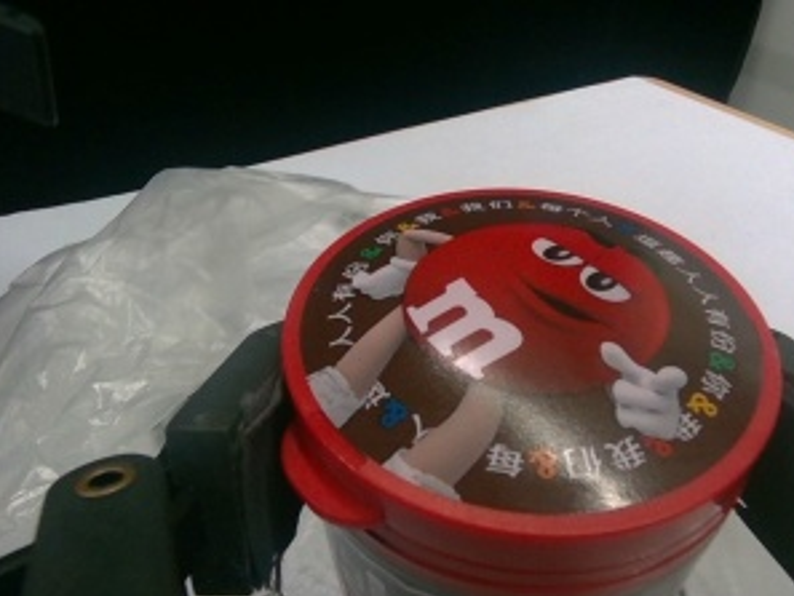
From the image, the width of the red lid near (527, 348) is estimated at 5.2 centimetres.
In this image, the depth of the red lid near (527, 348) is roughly 6.1 centimetres.
